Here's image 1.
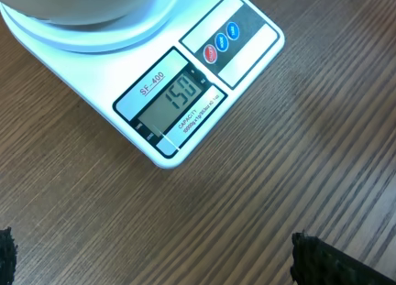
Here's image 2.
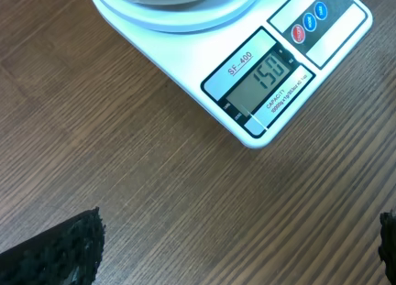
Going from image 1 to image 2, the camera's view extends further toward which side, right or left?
left
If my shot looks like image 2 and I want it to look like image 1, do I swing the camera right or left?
right
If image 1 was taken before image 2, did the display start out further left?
yes
